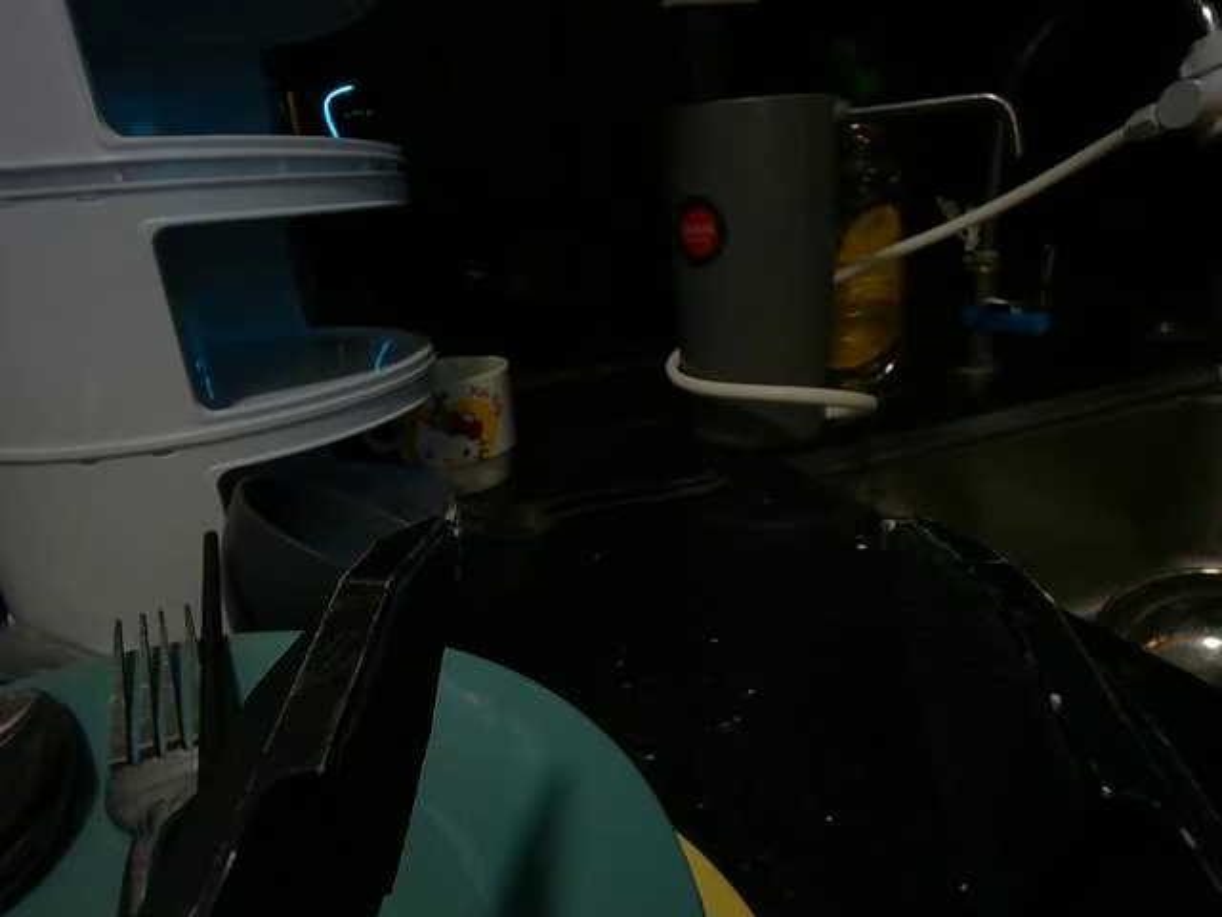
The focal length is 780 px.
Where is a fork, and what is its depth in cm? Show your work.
Location: (155, 759)
Opposite edges: (109, 760), (197, 763)
Size in the image = √((197 - 109)² + (763 - 760)²) = 88 px
Real size ≈ 2.1 cm
Depth = focal length · real size / size in the image = 780 · 2.1 / 88 = 18.6 cm
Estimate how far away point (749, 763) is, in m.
0.257
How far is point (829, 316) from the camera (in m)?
0.570
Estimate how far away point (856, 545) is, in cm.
41.1
